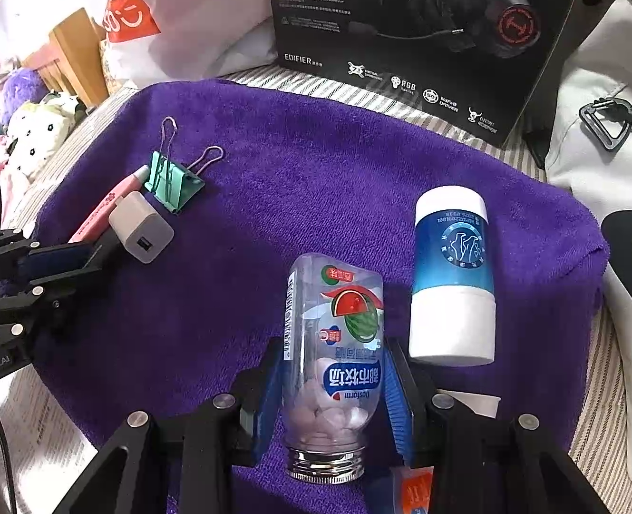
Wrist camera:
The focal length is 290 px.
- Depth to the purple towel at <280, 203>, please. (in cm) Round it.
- 16 centimetres
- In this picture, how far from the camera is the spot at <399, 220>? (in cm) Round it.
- 15 centimetres
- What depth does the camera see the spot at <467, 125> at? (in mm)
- 184 millimetres
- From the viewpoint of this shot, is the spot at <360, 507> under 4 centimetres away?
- Nope
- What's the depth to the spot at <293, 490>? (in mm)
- 98 millimetres
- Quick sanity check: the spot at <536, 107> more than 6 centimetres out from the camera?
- Yep
